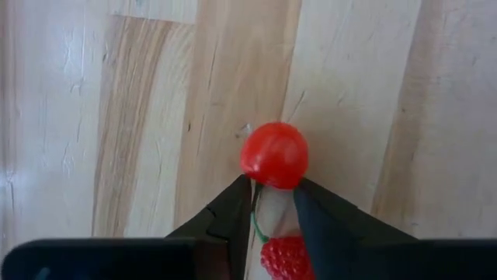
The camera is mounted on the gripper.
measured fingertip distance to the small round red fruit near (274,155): 0.023m
